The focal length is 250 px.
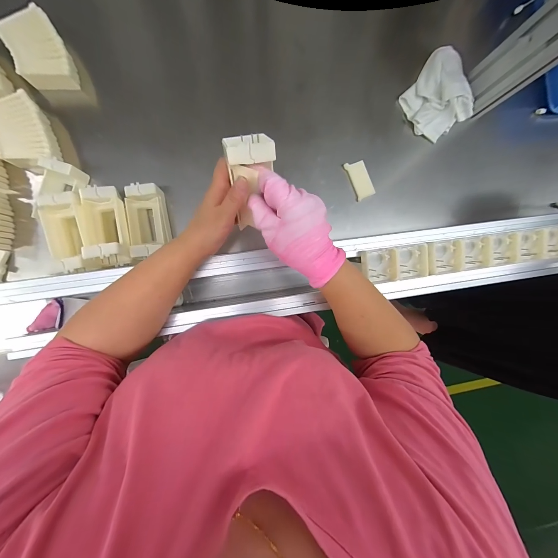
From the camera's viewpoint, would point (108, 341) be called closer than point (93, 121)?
Yes

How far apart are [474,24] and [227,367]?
3.210 ft

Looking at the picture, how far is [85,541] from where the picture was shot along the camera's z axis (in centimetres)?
13.9

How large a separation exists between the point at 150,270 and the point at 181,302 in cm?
18.1

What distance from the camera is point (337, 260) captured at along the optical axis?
0.285 meters

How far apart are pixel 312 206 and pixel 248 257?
151mm

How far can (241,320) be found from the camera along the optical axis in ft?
1.167

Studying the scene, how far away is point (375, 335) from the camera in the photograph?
1.051 ft

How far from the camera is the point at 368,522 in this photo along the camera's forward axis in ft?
0.527

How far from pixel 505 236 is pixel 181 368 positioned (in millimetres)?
525

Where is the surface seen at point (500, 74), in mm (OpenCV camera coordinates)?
(412, -380, 471)

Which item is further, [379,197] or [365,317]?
[379,197]

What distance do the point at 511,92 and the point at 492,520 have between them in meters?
0.671

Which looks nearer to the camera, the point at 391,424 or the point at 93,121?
the point at 391,424

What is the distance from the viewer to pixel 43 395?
212 millimetres

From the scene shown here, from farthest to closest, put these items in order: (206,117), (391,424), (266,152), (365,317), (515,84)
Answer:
1. (206,117)
2. (515,84)
3. (365,317)
4. (266,152)
5. (391,424)

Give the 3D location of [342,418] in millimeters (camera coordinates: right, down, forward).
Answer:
(55, 119, 217)

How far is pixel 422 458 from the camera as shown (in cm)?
19.5

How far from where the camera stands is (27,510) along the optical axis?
0.482 feet

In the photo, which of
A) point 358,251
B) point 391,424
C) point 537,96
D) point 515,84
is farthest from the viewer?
point 537,96

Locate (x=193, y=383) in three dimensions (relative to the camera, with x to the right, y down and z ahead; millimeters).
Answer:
(-78, 96, 231)

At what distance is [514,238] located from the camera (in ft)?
1.353

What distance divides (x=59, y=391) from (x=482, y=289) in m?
1.219
